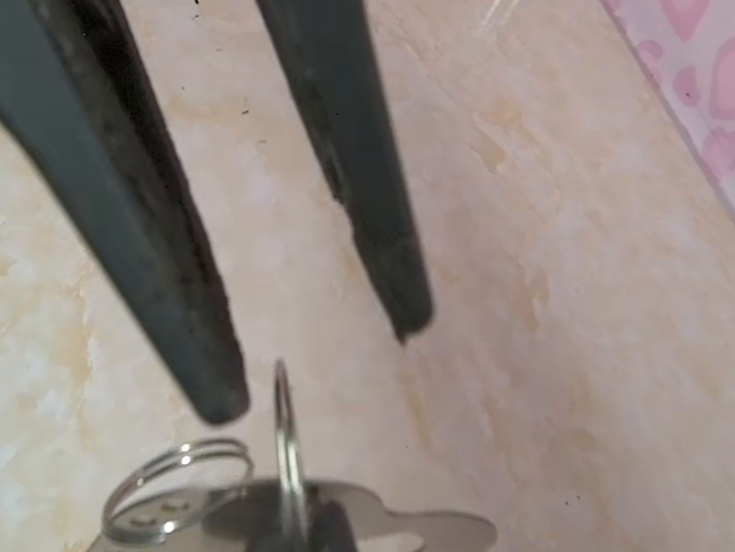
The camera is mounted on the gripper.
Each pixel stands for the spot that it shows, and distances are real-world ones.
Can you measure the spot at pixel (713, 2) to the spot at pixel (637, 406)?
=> 38.8 cm
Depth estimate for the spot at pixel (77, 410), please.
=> 35.9 cm
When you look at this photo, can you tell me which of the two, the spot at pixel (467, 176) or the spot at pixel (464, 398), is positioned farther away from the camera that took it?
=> the spot at pixel (467, 176)
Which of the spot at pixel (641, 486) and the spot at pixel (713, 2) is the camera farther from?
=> the spot at pixel (713, 2)
